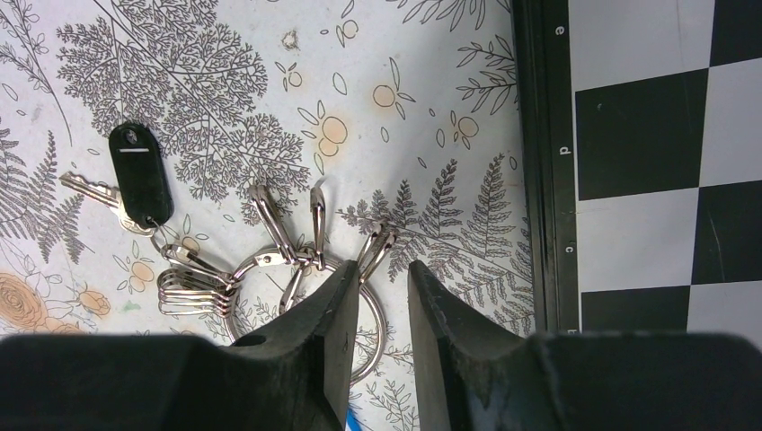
To centre the chessboard @ column 665, row 135 in the photo, should the chessboard @ column 665, row 135 be slid left or right, as seen from the camera?
=> left
If this photo were printed and then turned round through a half circle, which side would the chessboard @ column 665, row 135 be on, left or right?
=> left
Sweeping sideways from the photo's centre, which direction gets you to the edge without ever passing the black key @ column 139, row 175, right or left?
=> right
